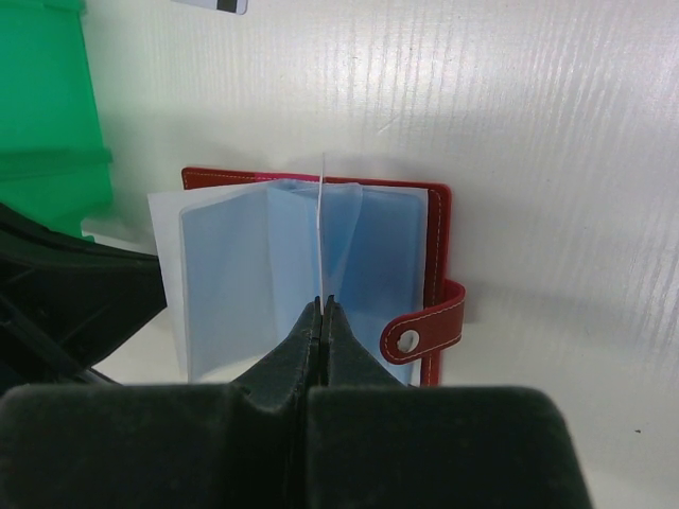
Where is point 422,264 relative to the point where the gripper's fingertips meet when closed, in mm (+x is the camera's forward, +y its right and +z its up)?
(33, 41, 16)

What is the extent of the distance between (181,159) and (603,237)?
0.22 metres

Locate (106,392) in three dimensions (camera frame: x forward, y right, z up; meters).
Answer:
(0.034, -0.019, -0.011)

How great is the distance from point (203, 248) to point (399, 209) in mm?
91

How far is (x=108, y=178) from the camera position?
28.4 cm

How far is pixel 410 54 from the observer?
0.542ft

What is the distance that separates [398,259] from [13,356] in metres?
0.20

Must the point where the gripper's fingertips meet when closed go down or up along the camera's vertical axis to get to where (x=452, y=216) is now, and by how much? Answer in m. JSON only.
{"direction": "up", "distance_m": 0.036}

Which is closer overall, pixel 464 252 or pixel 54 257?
pixel 464 252

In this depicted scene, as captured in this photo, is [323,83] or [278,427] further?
[323,83]

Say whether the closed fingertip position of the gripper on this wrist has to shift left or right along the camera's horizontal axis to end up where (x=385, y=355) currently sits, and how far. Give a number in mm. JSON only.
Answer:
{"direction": "right", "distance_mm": 21}

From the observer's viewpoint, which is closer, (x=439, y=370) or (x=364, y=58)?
(x=364, y=58)

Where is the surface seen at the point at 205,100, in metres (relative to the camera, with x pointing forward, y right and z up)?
(0.224, -0.074, 0.085)

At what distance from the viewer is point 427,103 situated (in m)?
0.17

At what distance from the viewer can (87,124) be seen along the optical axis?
0.869ft

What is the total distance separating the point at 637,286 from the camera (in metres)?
0.15

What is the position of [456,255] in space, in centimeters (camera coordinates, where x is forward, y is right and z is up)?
(17.8, 4.9, 0.1)

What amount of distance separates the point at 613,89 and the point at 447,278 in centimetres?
9.1

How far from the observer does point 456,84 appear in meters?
0.16

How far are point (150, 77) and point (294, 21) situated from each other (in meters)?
0.10

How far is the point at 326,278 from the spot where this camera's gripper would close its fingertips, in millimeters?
36

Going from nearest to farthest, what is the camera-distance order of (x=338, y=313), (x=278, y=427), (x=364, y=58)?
(x=278, y=427)
(x=338, y=313)
(x=364, y=58)

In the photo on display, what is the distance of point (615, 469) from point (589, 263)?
0.293 feet

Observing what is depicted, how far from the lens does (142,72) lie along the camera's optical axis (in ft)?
0.79

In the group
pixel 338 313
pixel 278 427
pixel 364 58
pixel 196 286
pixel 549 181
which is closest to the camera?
pixel 278 427

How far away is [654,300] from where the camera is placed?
147mm

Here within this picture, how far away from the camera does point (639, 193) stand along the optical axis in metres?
0.14
